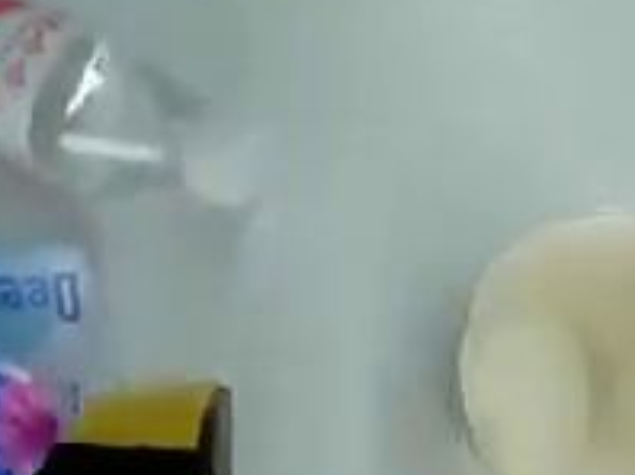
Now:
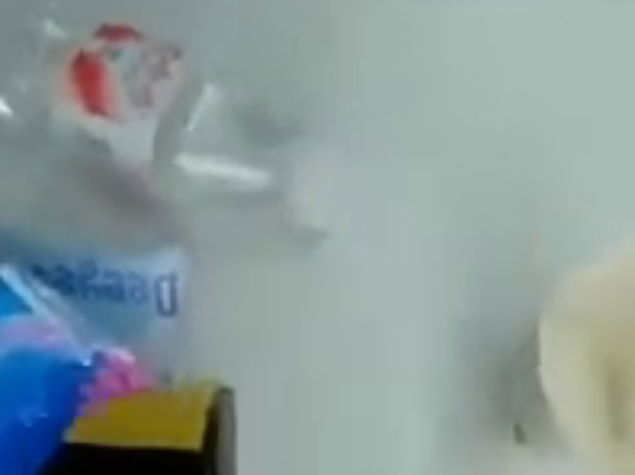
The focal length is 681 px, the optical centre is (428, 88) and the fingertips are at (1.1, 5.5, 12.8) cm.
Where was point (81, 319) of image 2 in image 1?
out of view
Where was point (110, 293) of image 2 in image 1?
[7, 300]
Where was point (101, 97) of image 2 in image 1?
out of view
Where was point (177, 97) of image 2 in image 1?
[53, 74]
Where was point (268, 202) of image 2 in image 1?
[168, 183]
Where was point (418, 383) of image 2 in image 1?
[356, 382]
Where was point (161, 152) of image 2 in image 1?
[43, 136]
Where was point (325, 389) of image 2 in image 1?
[251, 397]
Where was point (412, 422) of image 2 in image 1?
[351, 427]
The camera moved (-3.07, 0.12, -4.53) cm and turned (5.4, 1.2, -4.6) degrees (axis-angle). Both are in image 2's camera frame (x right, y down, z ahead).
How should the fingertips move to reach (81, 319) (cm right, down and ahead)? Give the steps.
In image 1: out of view, so can't triangulate
Depth by eye ≈ 18.8 cm
Right of the camera ≈ -11.1 cm
Down from the camera ≈ 7.4 cm
Offset = (right, down, depth) − fingertips = (-11.1, 7.4, 18.8) − (1.1, 5.5, 12.8) = (-12.2, 1.9, 6.0) cm
Is that point where the fingertips would close? no
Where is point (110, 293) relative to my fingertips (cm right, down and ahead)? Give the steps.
In image 1: (7, 300)
Lens distortion: too large to triangulate
Depth by eye ≈ 21.4 cm
Right of the camera ≈ -11.2 cm
Down from the camera ≈ 7.3 cm
Offset = (right, down, depth) − fingertips = (-11.2, 7.3, 21.4) − (1.1, 5.5, 12.8) = (-12.3, 1.8, 8.6) cm
Is that point where the fingertips would close? no
